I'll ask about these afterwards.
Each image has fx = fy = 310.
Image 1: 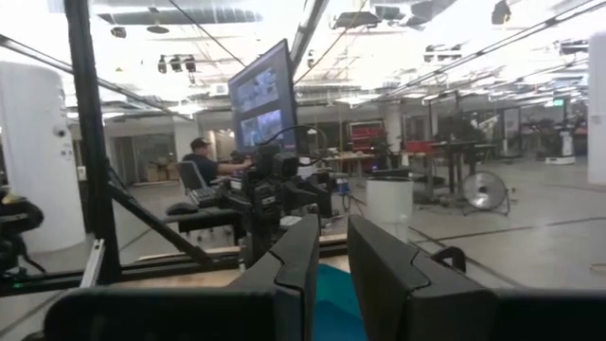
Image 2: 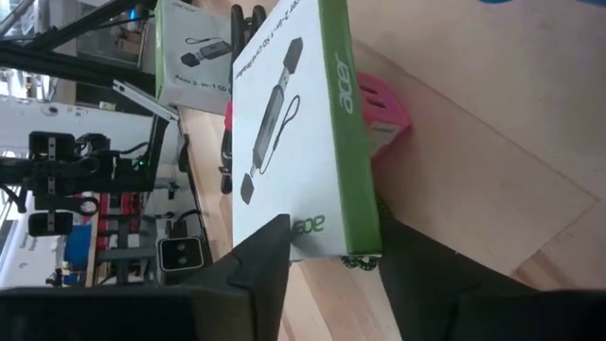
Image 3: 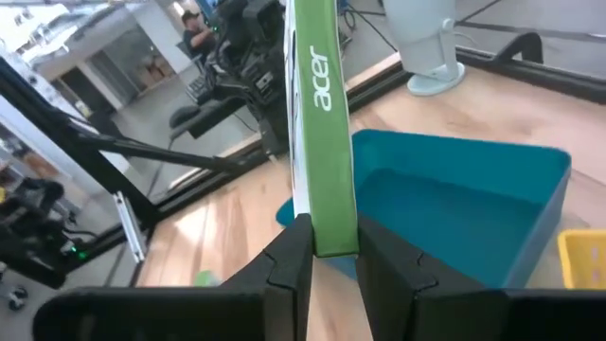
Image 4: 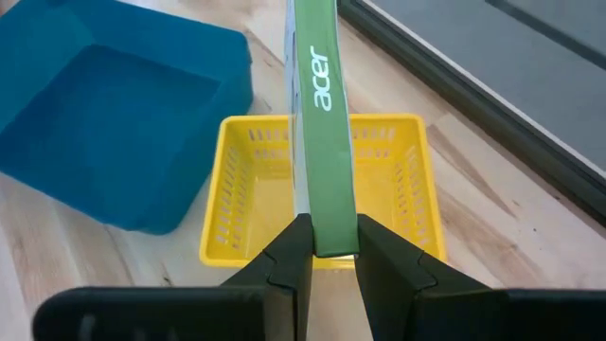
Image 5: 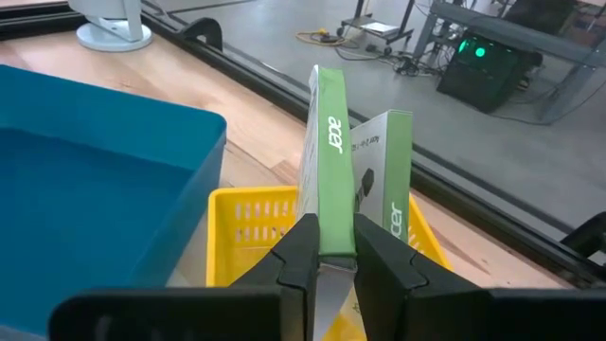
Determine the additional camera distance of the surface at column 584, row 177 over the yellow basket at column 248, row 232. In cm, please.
163
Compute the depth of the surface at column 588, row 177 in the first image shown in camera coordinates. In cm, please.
374
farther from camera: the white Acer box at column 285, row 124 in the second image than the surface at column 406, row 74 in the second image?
no
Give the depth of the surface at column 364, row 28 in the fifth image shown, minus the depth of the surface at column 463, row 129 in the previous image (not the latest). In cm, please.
265
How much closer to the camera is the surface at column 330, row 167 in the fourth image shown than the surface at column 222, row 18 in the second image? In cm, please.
18
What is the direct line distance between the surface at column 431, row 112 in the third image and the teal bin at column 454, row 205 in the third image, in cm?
22
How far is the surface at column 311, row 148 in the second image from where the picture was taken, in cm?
10
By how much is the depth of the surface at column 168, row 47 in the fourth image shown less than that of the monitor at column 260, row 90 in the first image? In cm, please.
98
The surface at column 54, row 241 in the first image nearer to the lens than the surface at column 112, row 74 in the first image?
yes
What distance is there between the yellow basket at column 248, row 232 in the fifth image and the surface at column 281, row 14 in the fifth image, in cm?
342
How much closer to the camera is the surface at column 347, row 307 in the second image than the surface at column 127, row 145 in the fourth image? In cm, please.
14
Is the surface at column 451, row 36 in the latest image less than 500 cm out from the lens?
yes
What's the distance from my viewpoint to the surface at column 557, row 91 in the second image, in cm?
9
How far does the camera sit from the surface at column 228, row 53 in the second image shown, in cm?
25
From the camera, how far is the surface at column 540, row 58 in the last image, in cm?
222
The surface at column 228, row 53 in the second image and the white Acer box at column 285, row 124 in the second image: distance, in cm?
16
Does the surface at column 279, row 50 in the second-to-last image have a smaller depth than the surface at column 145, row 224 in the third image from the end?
yes
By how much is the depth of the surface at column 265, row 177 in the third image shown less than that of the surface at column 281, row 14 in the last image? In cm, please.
259
